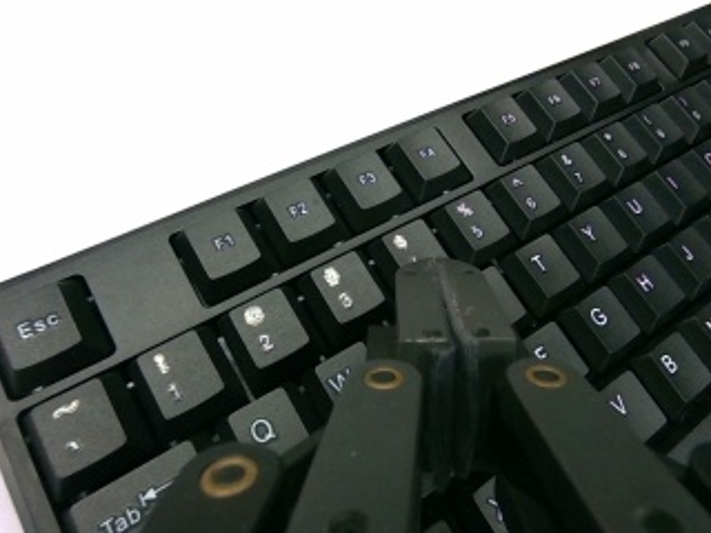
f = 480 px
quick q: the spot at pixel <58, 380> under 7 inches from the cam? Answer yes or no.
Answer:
yes
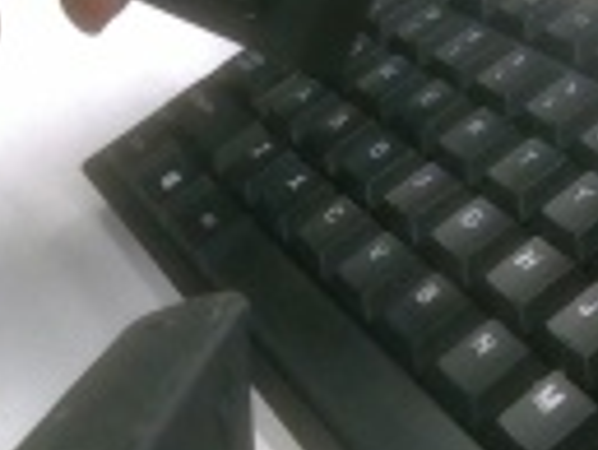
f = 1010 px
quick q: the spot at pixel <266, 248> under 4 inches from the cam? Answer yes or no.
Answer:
no
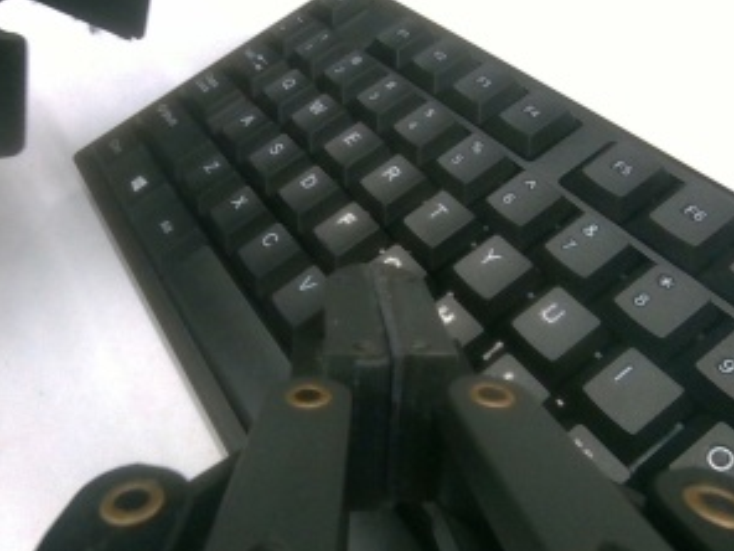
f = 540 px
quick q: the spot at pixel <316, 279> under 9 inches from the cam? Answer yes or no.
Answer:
yes
